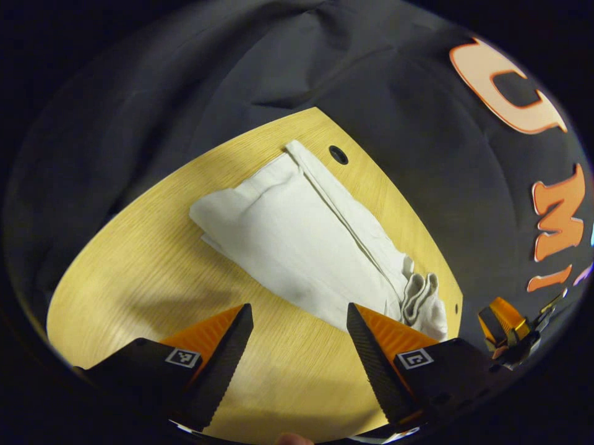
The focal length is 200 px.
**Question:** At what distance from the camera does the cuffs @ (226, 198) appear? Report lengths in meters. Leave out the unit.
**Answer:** 0.244

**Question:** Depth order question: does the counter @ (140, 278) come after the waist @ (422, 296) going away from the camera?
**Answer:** no

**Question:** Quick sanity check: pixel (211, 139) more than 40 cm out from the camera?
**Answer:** yes

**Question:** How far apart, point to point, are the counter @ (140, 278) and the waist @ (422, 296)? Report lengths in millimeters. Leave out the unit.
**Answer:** 502

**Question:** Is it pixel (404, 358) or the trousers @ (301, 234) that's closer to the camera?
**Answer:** pixel (404, 358)

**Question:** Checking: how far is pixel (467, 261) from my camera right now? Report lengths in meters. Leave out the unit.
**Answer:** 0.580

